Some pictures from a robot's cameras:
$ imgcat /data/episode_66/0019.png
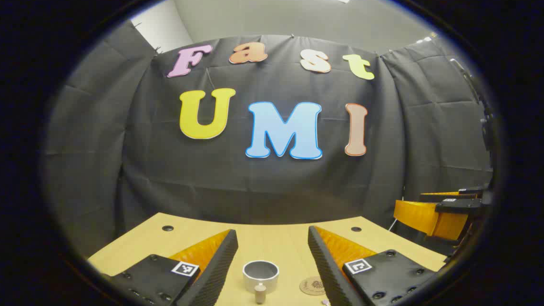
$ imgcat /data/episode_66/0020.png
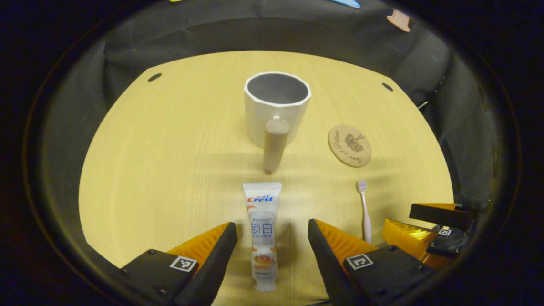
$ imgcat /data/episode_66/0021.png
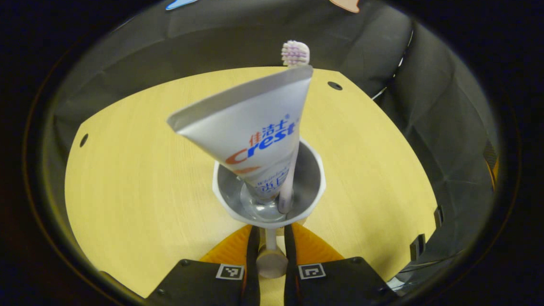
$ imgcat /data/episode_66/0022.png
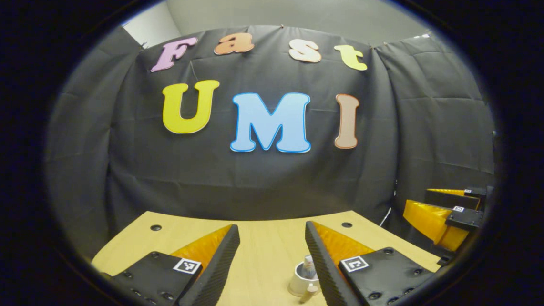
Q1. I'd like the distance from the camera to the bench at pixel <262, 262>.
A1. 39.0cm

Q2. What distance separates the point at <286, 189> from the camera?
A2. 66.2cm

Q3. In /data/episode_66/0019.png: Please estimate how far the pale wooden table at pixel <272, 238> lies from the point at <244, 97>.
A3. 61.9cm

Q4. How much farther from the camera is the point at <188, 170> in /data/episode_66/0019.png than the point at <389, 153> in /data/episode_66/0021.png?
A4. 21.5cm

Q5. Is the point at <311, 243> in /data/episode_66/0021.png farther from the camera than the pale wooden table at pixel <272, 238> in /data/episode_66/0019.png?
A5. no

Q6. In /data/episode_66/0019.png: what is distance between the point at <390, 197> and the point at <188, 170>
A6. 97.6cm

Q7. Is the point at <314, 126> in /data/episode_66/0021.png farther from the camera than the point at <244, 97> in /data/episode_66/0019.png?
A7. no

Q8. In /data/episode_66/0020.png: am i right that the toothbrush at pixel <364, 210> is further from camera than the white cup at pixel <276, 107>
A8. yes

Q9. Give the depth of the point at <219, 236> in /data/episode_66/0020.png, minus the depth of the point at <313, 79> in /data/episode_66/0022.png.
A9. -51.0cm

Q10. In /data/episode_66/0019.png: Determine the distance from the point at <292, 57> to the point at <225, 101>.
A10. 42.2cm

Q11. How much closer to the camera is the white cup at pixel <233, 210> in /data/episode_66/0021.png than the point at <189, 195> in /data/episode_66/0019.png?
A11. 46.2cm

